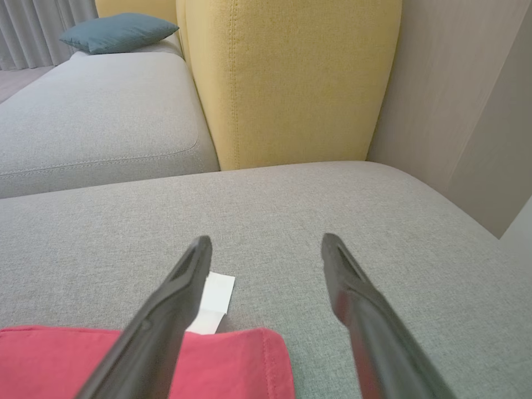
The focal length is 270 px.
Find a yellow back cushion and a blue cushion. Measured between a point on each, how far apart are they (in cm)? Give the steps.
Yellow back cushion: at (290, 59), depth ≈ 41.1 cm
Blue cushion: at (118, 34), depth ≈ 128.2 cm
Difference in the image plane ≈ 98.7 cm
Depth difference = 128.2 − 41.1 = 87.1 cm
Total distance = √(difference in the image plane² + depth difference²) = √(98.7² + 87.1²) = 131.6 cm
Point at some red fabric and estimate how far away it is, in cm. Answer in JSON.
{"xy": [19, 362], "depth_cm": 16.2}
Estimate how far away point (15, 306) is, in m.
0.202
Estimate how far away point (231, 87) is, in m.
0.439
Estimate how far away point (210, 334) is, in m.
0.176
